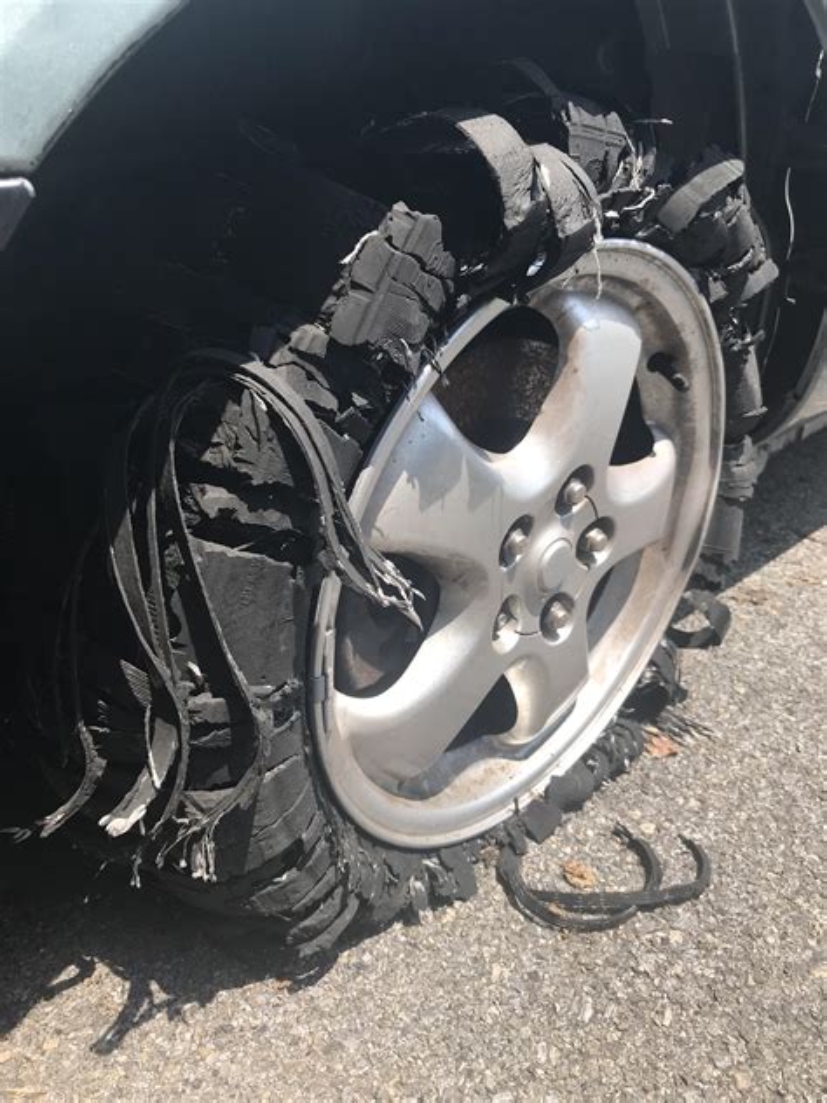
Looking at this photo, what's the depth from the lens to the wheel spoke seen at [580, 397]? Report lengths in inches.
44.2
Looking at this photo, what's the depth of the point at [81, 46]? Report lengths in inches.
29.8
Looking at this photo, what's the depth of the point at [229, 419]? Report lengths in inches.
36.0
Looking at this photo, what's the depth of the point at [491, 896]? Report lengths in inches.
45.6
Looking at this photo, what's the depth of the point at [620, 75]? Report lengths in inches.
43.9
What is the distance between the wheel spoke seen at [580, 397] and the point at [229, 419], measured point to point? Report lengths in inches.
11.8
